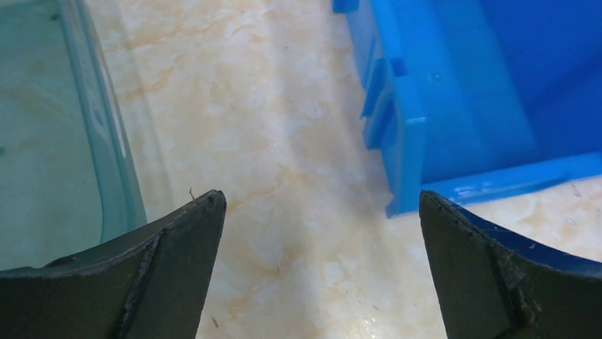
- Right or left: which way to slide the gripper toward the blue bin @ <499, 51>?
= right
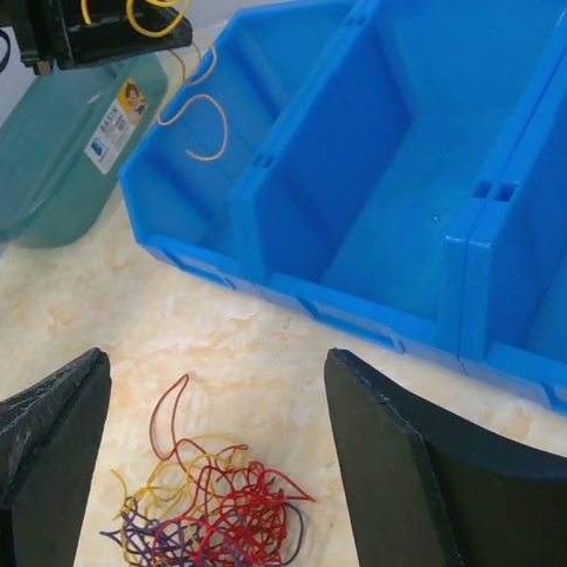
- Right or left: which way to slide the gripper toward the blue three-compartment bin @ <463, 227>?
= right
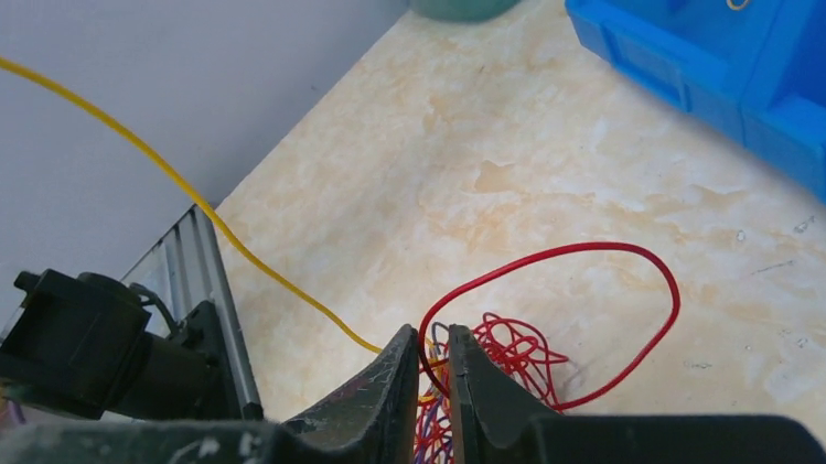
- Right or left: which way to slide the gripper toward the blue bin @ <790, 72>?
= right
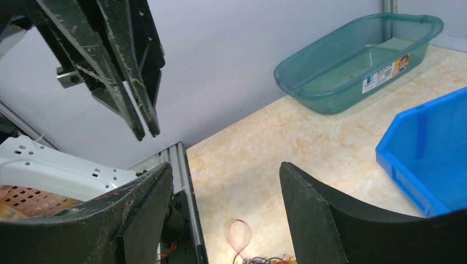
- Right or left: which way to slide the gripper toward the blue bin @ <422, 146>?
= right
